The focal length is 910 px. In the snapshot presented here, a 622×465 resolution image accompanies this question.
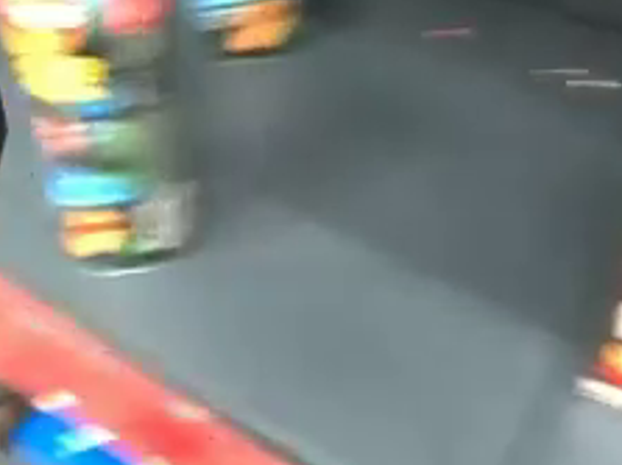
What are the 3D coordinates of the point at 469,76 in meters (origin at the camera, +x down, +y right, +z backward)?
(-0.094, 0.095, -0.539)

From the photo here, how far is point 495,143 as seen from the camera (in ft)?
1.655

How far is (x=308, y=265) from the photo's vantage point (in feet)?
1.480

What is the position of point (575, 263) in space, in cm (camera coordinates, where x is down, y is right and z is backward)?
(1.4, 13.0, -45.4)

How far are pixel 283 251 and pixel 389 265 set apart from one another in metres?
0.053

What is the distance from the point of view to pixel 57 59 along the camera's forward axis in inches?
13.89

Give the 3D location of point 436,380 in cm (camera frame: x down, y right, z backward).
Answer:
(6.4, 5.5, -41.0)

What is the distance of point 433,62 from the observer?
0.546m

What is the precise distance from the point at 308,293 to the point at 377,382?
57 mm

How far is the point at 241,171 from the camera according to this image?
1.611ft

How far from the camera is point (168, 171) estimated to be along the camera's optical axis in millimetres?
422

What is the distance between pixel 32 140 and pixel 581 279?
30.3cm

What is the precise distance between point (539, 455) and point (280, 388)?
112 millimetres

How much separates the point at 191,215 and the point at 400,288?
0.374 feet

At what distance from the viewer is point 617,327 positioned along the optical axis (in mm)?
362

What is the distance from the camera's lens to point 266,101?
1.726 feet

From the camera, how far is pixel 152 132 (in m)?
0.396
